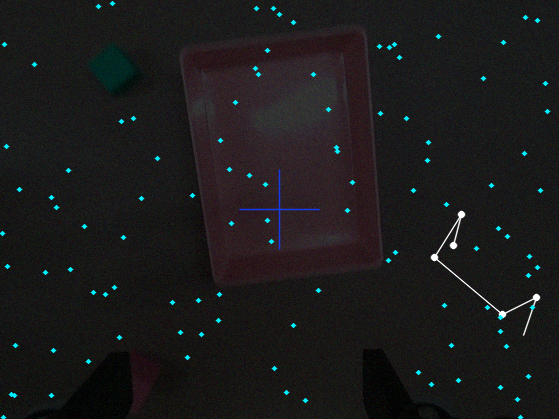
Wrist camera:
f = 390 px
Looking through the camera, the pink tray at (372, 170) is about 21.0 inches away.
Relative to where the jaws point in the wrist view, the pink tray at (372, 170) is 2.9 inches up.
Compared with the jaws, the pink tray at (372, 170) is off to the right.
